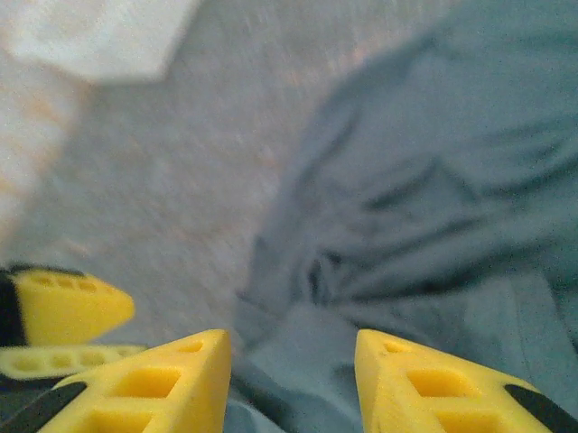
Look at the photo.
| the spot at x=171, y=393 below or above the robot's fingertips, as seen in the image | below |
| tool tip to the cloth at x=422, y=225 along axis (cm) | 13.3 |
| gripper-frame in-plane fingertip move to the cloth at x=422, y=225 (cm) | 8.3 right, then 3.4 down |
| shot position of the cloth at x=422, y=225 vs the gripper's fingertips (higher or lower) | higher |
